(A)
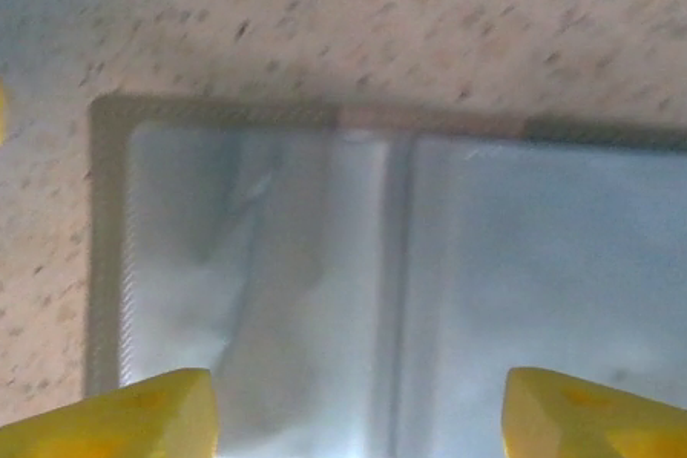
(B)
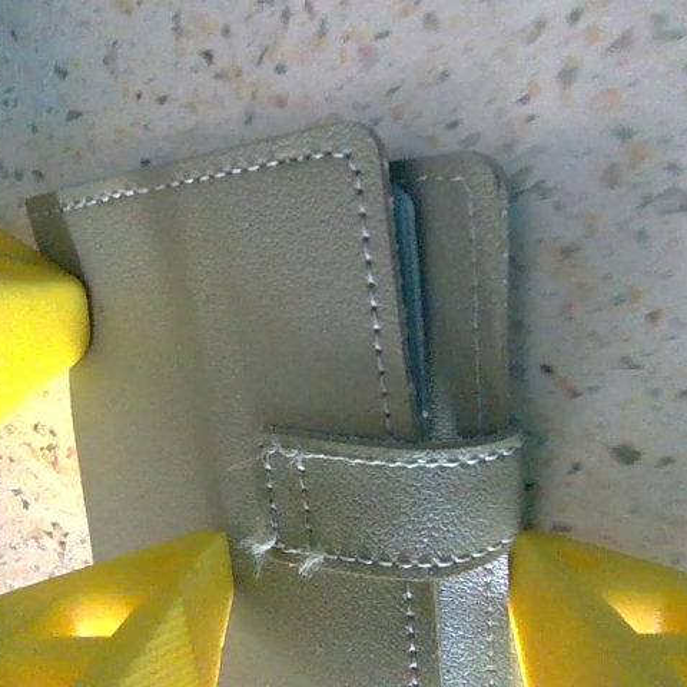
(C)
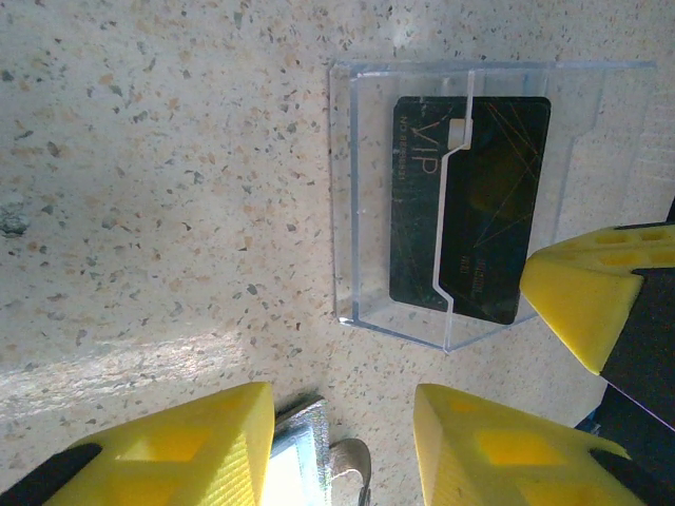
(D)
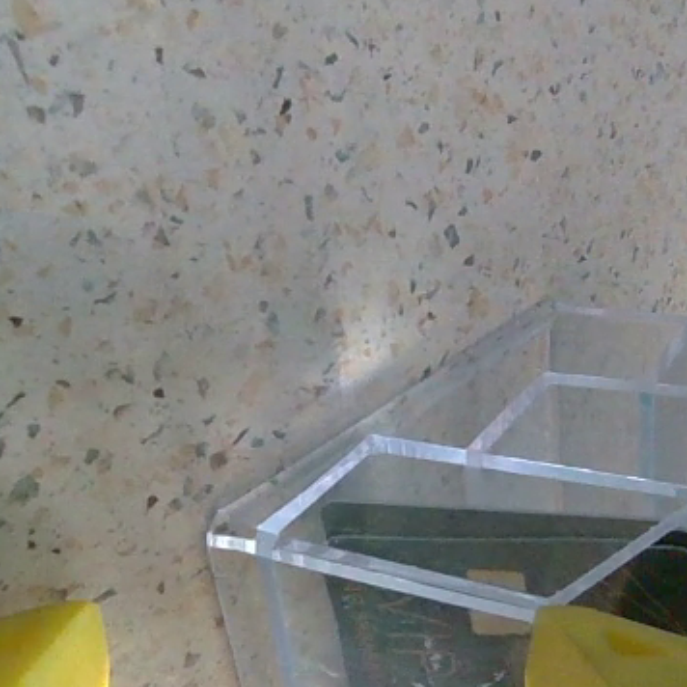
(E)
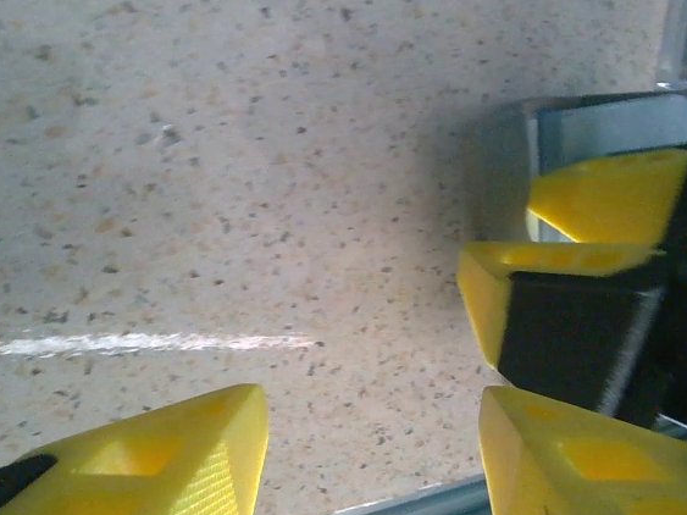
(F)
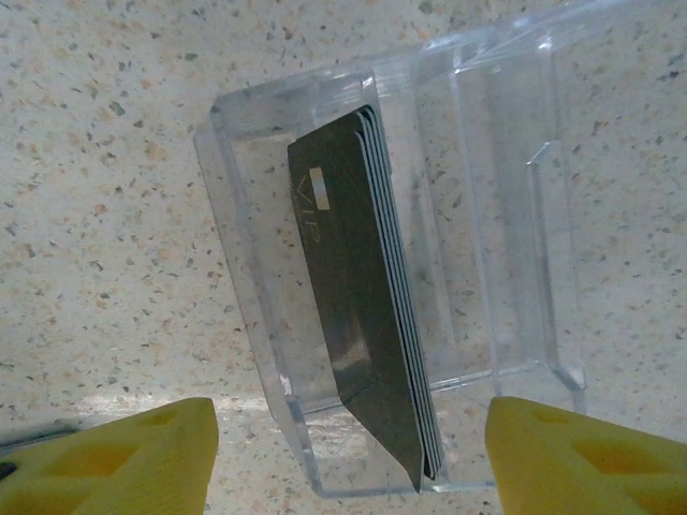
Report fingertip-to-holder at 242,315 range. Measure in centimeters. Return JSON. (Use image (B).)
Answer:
{"estimate_cm": 4.5}
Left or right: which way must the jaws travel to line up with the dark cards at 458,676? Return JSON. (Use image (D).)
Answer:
{"estimate": "right"}
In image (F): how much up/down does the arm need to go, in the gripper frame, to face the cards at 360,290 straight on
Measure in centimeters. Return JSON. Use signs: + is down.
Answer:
{"down_cm": -2.1}
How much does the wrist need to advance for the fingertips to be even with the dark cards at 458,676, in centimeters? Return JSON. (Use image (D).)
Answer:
{"estimate_cm": 1.1}
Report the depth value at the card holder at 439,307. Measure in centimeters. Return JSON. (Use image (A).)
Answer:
{"estimate_cm": 13.6}
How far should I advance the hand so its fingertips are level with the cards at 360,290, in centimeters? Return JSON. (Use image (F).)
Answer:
{"estimate_cm": 2.0}
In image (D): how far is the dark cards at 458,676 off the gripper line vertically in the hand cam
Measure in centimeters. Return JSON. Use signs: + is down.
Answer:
{"down_cm": 1.9}
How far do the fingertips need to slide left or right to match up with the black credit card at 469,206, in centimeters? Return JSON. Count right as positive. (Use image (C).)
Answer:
{"right_cm": 4.6}
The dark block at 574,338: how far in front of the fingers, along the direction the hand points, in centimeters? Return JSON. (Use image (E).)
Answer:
{"estimate_cm": 3.4}
